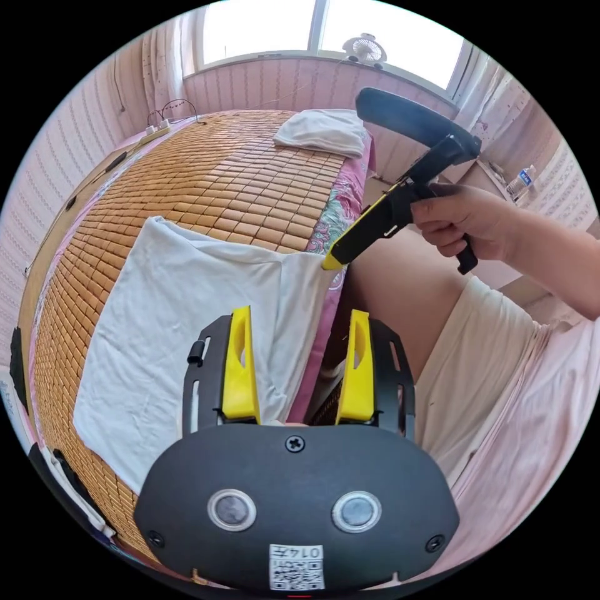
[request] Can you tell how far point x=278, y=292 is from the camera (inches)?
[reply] Point x=278, y=292 sits about 7.9 in away.
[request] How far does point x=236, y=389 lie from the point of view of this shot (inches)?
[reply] It's roughly 2.6 in from the lens.
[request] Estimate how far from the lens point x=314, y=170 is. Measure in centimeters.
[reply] 29.6 cm from the camera.
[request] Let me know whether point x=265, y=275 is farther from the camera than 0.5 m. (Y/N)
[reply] N.
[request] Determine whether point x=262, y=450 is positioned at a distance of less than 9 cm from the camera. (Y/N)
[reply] Y.
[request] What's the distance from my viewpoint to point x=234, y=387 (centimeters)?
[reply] Somewhere near 6.7 cm.
